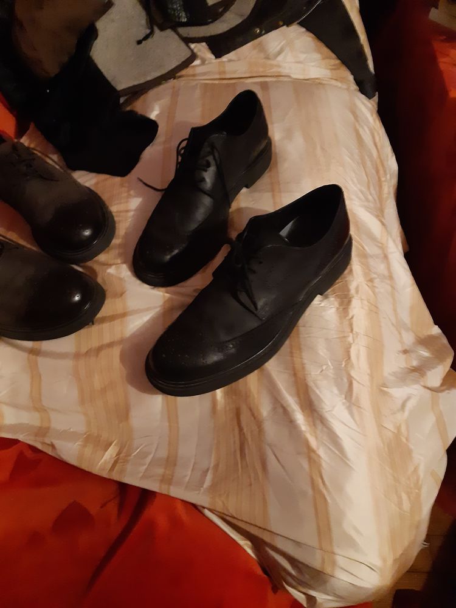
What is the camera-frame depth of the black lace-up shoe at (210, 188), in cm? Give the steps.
Edge pixels: (256, 93), (147, 284)
Real size parallel to the image plane ~ 30.2 cm
Apparent size = sqrt((256 - 147)**2 + (284 - 93)**2) = 220 px
Focal length ~ 460 px
Depth = focal length * real size / apparent size = 460 * 30.2 / 220 = 63.1 cm
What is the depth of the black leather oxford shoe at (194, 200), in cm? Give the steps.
Edge pixels: (256, 94), (148, 286)
Real size parallel to the image plane ~ 30.2 cm
Apparent size = sqrt((256 - 148)**2 + (286 - 94)**2) = 220 px
Depth = focal length * real size / apparent size = 460 * 30.2 / 220 = 63.1 cm
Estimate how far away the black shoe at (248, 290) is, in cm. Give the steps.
Edge pixels: (340, 188), (167, 395)
Real size parallel to the image plane ~ 30.4 cm
Apparent size = sqrt((340 - 167)**2 + (395 - 188)**2) = 270 px
Depth = focal length * real size / apparent size = 460 * 30.4 / 270 = 51.8 cm
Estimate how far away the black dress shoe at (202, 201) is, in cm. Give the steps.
Edge pixels: (255, 92), (148, 285)
Real size parallel to the image plane ~ 30.3 cm
Apparent size = sqrt((255 - 148)**2 + (285 - 92)**2) = 221 px
Depth = focal length * real size / apparent size = 460 * 30.3 / 221 = 63.1 cm
